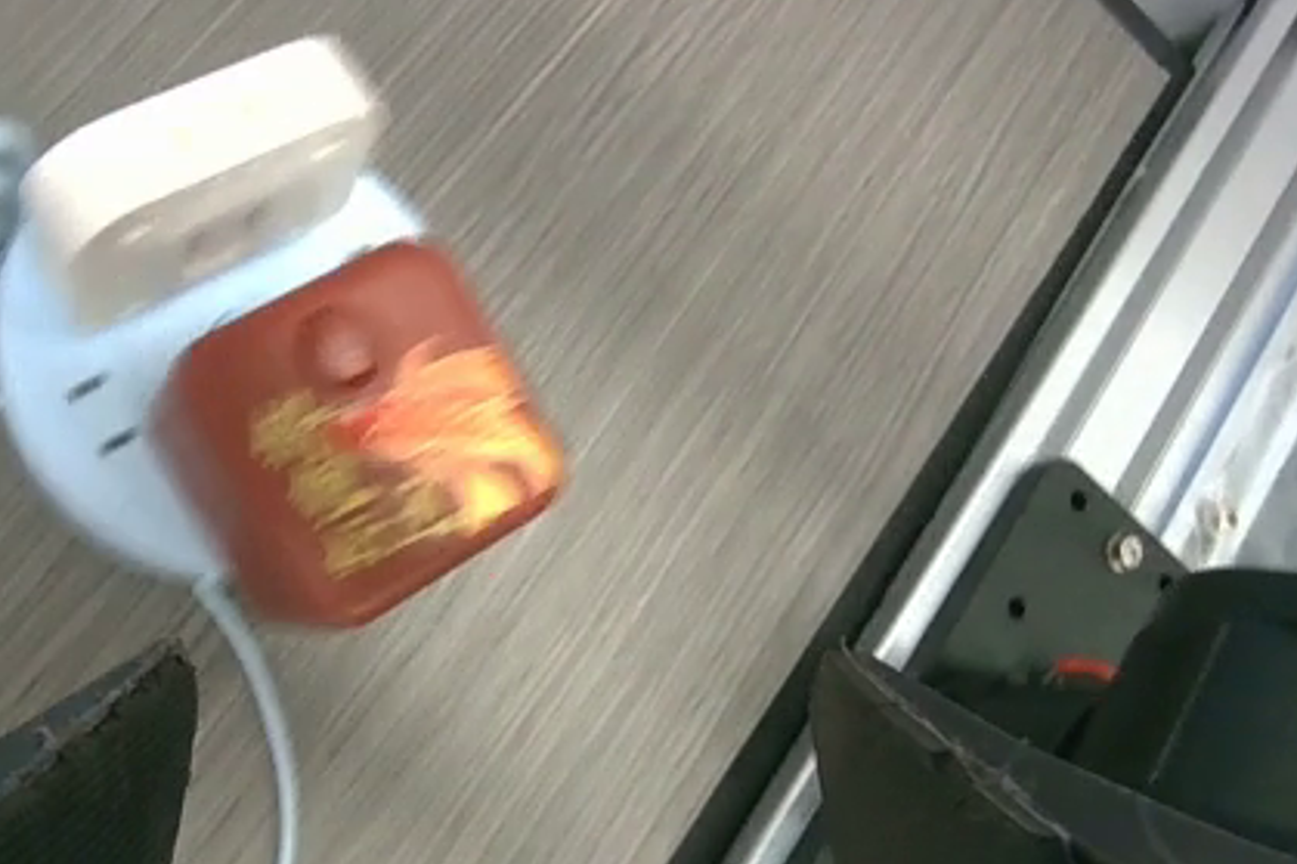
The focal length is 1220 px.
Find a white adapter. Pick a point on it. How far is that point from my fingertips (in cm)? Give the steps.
Where the fingertips would meet: pixel (514, 679), depth ≈ 14.9 cm
White adapter: pixel (205, 174), depth ≈ 20.5 cm
Forward = object depth - fingertip depth = 20.5 - 14.9 = 5.6 cm
Right of the fingertips ≈ -5.3 cm
Down from the fingertips ≈ -7.8 cm
Total distance = √(forward² + right² + down²) = √(5.6² + (-5.3)² + (-7.8)²) = 11.0 cm
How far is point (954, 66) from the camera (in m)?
0.37
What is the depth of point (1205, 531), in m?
0.38
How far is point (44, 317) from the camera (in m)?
0.24
